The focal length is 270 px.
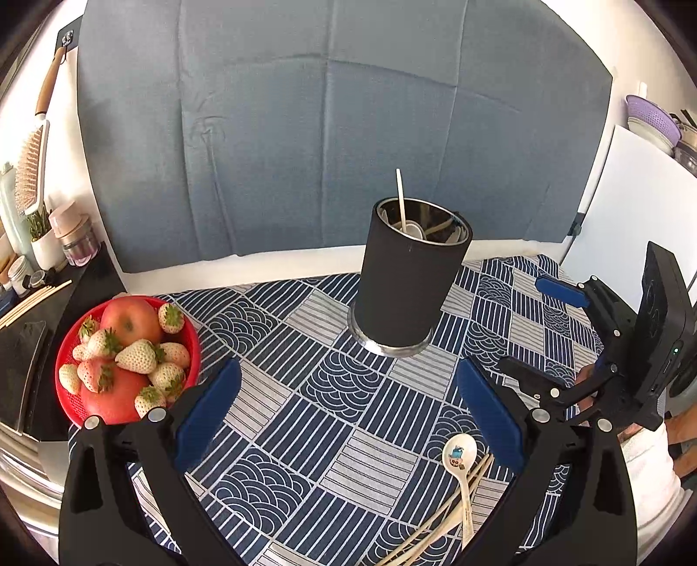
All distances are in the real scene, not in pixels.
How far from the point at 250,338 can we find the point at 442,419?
24.7cm

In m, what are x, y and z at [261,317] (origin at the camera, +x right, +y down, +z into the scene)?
(-0.115, 0.045, 0.343)

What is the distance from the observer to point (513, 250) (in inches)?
22.13

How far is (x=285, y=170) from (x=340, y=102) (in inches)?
4.86

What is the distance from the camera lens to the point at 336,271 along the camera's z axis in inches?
17.10

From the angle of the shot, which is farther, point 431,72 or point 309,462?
point 431,72

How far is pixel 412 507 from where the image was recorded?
7.14 inches

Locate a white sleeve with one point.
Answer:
(648,474)

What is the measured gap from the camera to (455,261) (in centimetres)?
24.5

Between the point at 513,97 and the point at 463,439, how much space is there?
547 mm

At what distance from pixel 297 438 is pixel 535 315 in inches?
17.38

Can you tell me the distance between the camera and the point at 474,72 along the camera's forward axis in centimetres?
29.6

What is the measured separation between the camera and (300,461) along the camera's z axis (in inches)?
8.34

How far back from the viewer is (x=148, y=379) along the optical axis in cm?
18.2

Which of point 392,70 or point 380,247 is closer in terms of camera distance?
point 380,247

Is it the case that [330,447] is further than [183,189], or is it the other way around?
[183,189]

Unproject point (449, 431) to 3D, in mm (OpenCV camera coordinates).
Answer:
(112, 163, 246)

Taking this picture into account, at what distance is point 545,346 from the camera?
1.144 feet
